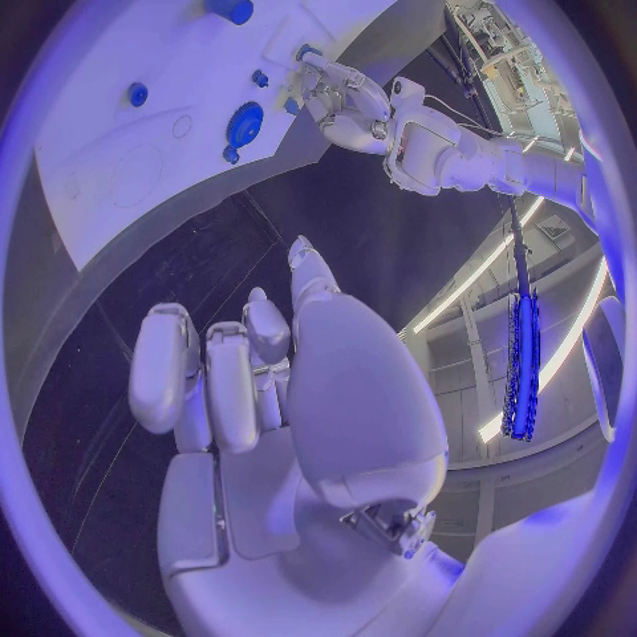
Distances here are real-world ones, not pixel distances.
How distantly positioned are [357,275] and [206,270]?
0.847 m

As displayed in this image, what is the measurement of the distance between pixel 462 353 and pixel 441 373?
17.46 inches

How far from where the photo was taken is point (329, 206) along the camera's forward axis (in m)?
0.883

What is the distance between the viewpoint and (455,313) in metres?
2.609

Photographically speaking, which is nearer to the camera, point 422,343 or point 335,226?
point 335,226

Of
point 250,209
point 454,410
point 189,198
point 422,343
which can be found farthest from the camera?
point 422,343

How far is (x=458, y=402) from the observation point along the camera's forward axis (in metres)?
2.078

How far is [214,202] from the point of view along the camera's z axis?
0.966 feet

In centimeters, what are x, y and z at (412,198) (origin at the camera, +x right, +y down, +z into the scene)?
(56.5, -54.5, 83.8)

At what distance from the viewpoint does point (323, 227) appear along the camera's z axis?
3.091 feet

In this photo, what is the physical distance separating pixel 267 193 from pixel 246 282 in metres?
0.397

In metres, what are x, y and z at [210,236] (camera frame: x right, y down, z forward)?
(-0.443, -0.283, 0.674)

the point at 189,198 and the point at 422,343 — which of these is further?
the point at 422,343

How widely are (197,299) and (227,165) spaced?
551 millimetres

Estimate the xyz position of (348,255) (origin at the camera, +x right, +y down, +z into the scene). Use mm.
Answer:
(214, -299, 1027)

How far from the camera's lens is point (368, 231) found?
3.128ft

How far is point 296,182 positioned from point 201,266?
1.852 feet

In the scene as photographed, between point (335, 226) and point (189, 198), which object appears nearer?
point (189, 198)

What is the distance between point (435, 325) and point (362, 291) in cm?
258.2

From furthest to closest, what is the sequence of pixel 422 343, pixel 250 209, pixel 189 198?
pixel 422 343 > pixel 250 209 > pixel 189 198

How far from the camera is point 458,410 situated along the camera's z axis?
2.024m

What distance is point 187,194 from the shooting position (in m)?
0.208

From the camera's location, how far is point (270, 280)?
2.918ft
